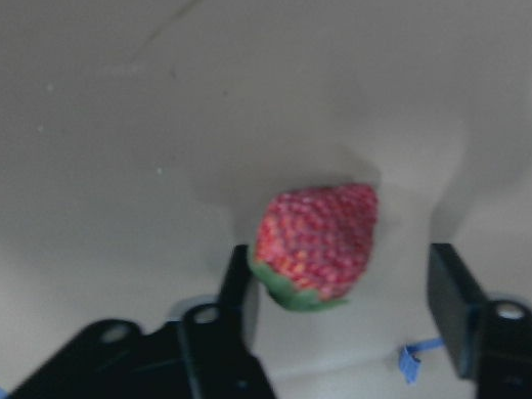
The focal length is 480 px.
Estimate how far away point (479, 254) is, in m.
0.17
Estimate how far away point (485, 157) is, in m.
0.14
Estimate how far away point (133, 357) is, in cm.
10.0
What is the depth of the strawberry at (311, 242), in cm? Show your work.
Physical span ~ 3.2 cm
Edge pixels: (306, 309), (317, 187)
Span in pixels = sqrt((317 - 306)**2 + (309 - 187)**2) = 122 px
Distance = focal length * physical span / span in pixels = 480 * 3.2 / 122 = 12.6 cm
